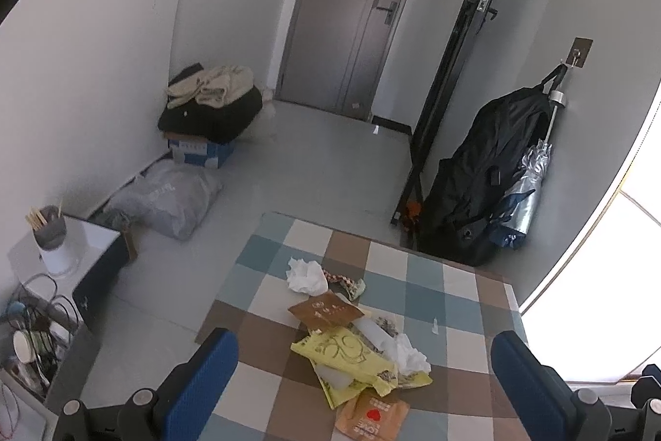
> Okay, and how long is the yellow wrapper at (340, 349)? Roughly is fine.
93 millimetres.
